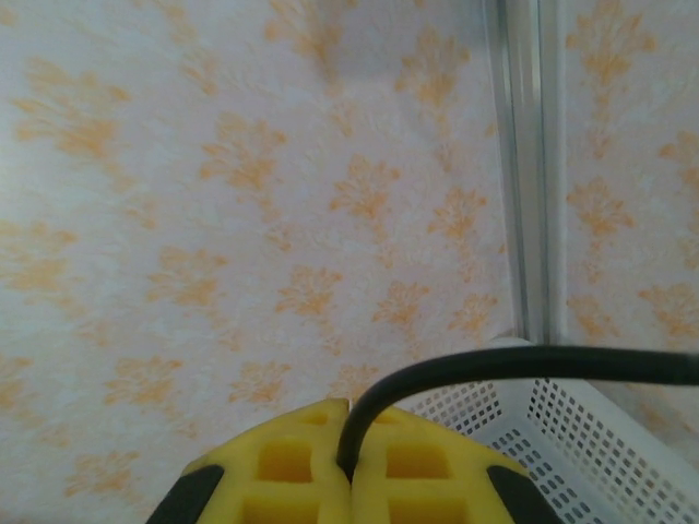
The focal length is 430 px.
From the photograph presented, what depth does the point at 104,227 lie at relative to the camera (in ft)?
0.849

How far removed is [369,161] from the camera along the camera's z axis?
31.2 centimetres

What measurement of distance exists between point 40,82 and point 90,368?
0.617 feet

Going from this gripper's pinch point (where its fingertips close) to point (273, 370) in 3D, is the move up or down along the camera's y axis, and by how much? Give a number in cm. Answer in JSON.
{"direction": "down", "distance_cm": 6.2}

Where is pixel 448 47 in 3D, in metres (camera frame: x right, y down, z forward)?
(0.066, -0.147, 0.295)

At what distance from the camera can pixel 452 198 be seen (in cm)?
36.1

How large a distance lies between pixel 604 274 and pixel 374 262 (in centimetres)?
19.5

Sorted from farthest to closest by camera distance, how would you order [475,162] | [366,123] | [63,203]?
[475,162] > [366,123] > [63,203]

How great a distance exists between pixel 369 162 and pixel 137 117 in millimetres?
153

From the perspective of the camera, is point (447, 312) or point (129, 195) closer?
point (129, 195)

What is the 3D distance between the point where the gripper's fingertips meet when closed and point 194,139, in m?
0.217

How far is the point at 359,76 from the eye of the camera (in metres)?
0.280

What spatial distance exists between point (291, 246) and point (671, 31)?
0.260 meters

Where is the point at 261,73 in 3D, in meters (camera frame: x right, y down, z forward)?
(-0.055, -0.111, 0.255)

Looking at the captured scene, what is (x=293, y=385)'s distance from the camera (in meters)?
0.387

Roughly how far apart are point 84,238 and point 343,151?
17.4cm

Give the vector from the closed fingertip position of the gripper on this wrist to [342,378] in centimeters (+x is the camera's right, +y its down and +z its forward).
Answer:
(-1.1, 8.0, 31.5)

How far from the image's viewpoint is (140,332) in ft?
0.987

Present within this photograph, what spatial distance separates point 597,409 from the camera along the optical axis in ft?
1.270

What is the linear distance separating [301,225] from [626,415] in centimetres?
32.8

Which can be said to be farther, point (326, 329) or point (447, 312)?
point (447, 312)

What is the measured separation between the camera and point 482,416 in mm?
495

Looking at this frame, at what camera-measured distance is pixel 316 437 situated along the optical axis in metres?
0.073

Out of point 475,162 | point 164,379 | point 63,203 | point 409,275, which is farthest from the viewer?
point 409,275

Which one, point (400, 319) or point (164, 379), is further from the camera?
point (400, 319)

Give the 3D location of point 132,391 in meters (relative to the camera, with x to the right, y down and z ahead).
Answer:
(-0.167, 0.101, 0.320)

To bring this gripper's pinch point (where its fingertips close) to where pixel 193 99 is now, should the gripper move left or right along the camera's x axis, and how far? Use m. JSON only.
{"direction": "left", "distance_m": 0.093}
